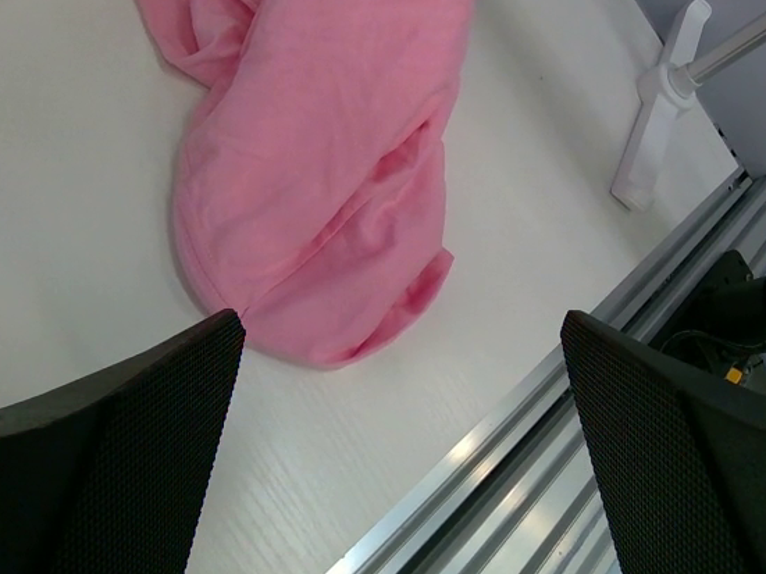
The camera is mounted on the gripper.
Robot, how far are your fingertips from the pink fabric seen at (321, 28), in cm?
approx. 20.2 cm
